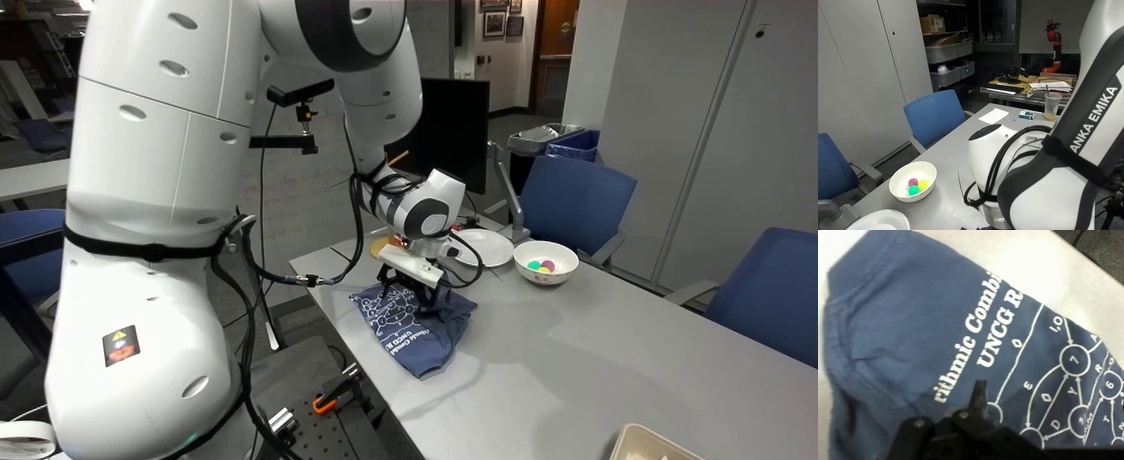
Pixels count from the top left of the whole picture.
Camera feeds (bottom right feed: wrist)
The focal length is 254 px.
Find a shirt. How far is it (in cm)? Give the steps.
Position in the image: (911, 320)
Edges: (823, 359), (1095, 334)
Size in the image = sqrt((1095 - 823)^2 + (359 - 334)^2) = 273 px
True size ≈ 20.7 cm
Depth = focal length * true size / size in the image = 254 * 20.7 / 273 = 19.3 cm
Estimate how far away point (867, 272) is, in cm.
17.1
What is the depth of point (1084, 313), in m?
0.250
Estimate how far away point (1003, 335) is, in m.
0.210
